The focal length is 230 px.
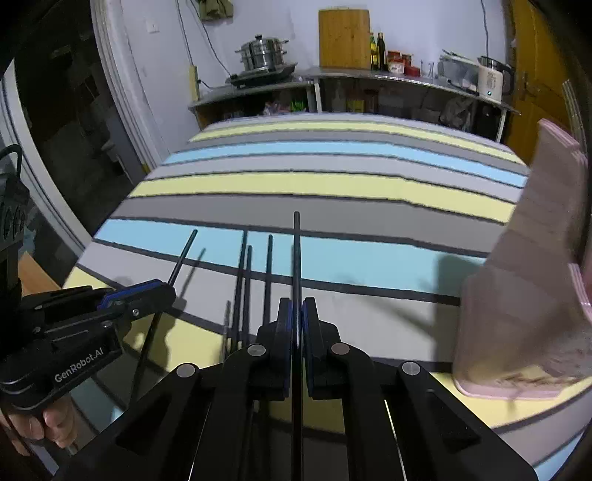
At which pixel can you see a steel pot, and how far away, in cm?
(262,55), 87.3 cm

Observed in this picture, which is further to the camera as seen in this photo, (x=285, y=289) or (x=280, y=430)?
(x=285, y=289)

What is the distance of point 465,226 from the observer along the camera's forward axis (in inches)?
7.08

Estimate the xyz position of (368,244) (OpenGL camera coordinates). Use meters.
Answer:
(0.062, 0.003, -0.184)

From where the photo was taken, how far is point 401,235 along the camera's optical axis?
0.185 metres

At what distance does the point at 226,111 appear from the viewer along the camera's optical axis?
1.176 metres

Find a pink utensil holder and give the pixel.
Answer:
(529, 277)

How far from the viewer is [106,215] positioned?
5.745 ft

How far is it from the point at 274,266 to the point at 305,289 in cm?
3.4

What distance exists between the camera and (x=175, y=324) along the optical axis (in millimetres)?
161

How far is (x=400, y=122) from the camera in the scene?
36.6 centimetres

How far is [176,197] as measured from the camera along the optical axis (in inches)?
11.21

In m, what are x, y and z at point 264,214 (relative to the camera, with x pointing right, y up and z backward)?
(-0.029, 0.034, -0.228)

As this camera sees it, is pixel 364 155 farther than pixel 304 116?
No

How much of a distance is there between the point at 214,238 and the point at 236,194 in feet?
0.232

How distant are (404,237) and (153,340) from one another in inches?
9.15

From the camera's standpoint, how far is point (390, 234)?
18.7cm

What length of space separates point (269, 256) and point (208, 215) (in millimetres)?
102

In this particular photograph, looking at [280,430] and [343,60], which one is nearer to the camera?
[280,430]
